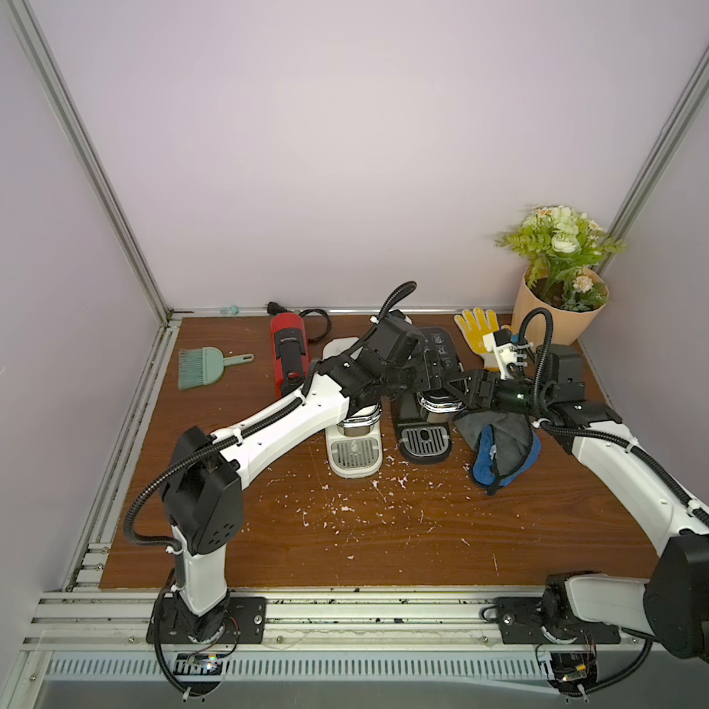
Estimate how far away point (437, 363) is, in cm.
73.5
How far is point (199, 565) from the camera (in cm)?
55.1
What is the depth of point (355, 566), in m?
0.81
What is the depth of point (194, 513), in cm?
48.7
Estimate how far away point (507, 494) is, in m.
0.90
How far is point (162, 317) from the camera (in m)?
1.25
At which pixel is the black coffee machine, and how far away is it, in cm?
(428, 407), 77.0 cm
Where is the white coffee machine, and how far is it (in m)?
(353, 449), 0.939 m
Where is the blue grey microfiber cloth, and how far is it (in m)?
(505, 446), 0.929 m
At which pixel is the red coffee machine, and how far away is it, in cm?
(290, 338), 91.3 cm
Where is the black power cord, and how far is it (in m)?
(272, 308), 1.252 m
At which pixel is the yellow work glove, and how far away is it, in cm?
(475, 326), 119.9 cm
